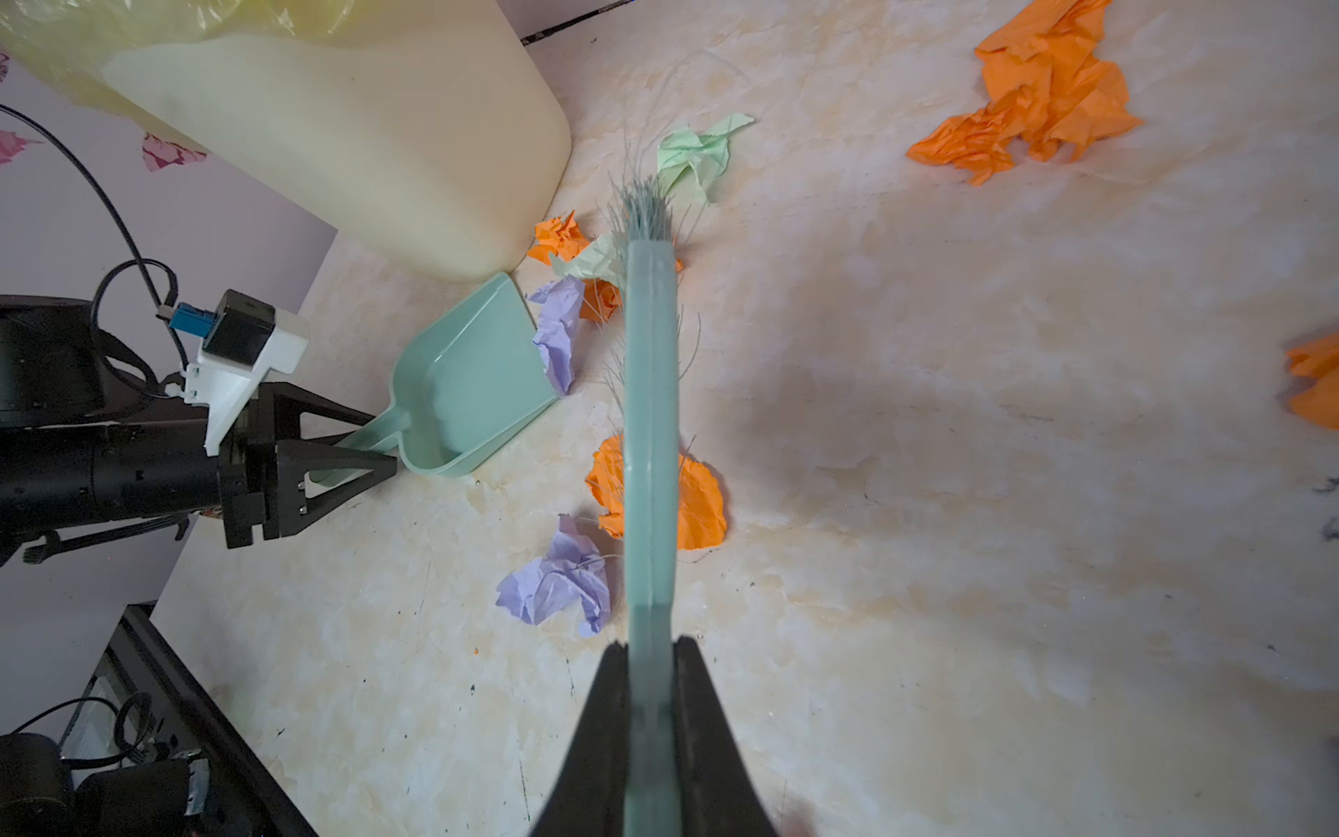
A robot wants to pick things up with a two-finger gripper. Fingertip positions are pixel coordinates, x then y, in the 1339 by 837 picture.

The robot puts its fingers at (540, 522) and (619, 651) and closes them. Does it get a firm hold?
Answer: Yes

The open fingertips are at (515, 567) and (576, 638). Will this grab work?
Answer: Yes

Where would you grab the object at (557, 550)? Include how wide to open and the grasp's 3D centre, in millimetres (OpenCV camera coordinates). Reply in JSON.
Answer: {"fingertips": [[509, 629], [621, 547]], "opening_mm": 84, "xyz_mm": [-49, 101, 265]}

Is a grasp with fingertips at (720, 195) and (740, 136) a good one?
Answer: No

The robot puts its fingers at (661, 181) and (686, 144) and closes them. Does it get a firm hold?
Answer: Yes

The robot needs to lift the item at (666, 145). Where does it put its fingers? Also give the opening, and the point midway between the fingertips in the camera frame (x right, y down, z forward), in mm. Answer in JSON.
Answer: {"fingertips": [[649, 162], [734, 151]], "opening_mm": 73, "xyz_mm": [29, -169, 351]}

